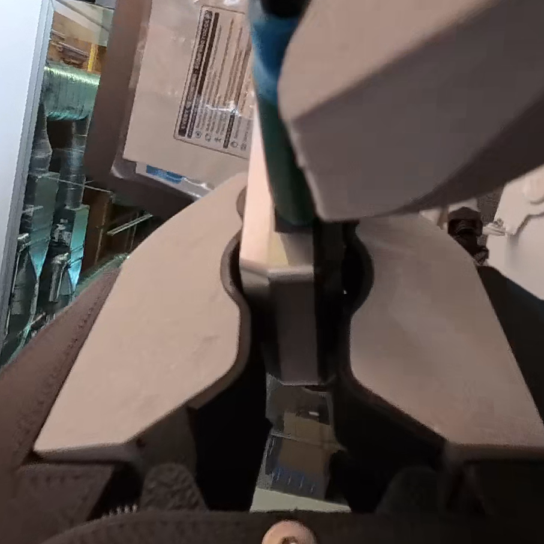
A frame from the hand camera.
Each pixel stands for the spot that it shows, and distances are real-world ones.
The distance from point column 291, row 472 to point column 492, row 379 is 3916 mm.
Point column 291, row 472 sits 3732 mm from the camera.
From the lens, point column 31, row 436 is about 71 mm away.
